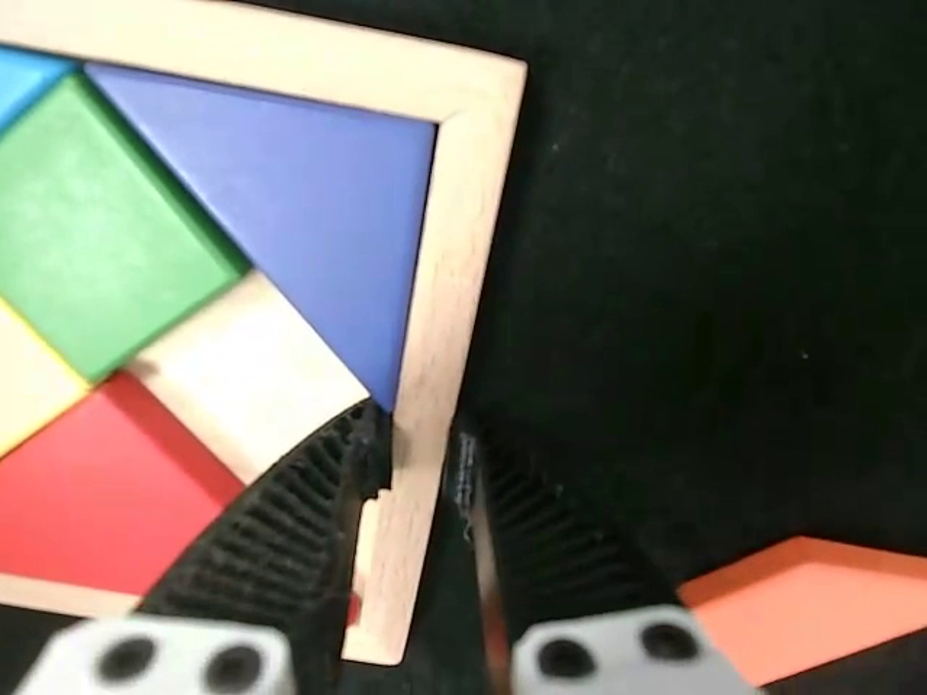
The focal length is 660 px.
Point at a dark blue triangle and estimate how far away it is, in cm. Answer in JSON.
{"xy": [304, 194], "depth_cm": 10.1}
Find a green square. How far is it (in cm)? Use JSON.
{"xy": [93, 246], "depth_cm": 10.4}
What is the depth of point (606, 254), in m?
0.10
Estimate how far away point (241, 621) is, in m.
0.08
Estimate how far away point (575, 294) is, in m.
0.10
